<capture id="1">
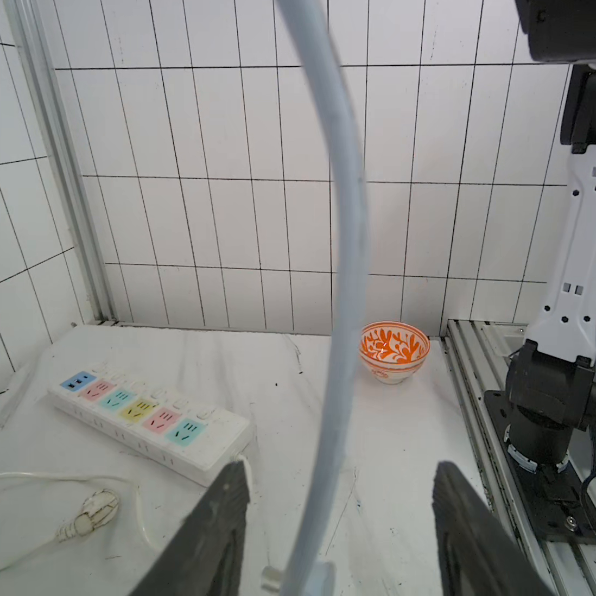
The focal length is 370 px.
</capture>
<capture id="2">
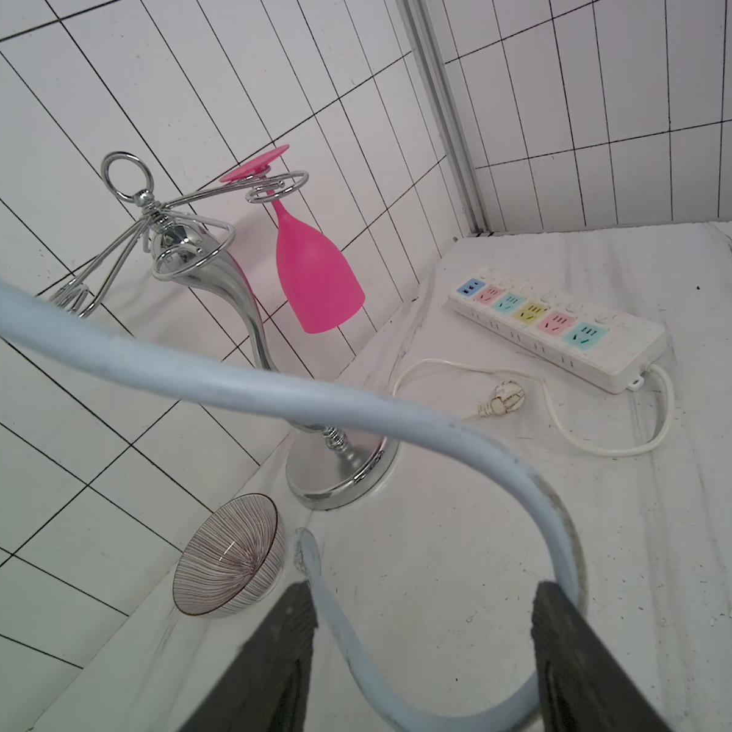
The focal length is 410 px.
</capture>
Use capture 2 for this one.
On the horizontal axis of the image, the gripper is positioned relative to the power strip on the left.
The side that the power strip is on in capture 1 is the left.
